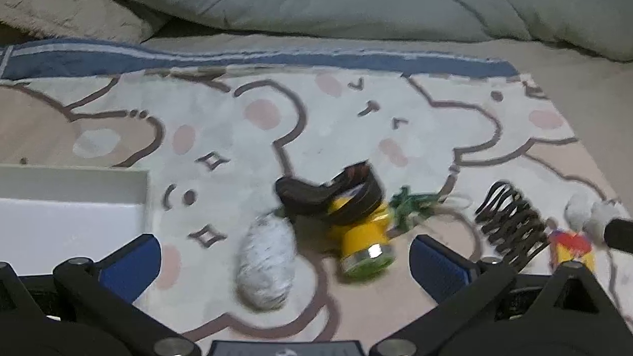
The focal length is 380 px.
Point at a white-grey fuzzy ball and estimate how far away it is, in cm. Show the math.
Location: (264, 264)
Edges: (237, 256), (295, 266)
Span in pixels = √((295 - 237)² + (266 - 256)²) = 59 px
Real span ≈ 5.1 cm
Distance from the camera = focal length × real span / span in pixels = 380 × 5.1 / 59 = 32.8 cm
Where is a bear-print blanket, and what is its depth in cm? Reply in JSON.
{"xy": [336, 115], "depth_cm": 48.8}
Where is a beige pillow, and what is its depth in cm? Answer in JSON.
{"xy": [33, 13], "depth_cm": 49.1}
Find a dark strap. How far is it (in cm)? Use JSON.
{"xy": [308, 196], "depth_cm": 34.0}
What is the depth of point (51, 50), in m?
0.510
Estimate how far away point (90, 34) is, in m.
0.540
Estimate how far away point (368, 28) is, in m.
0.687
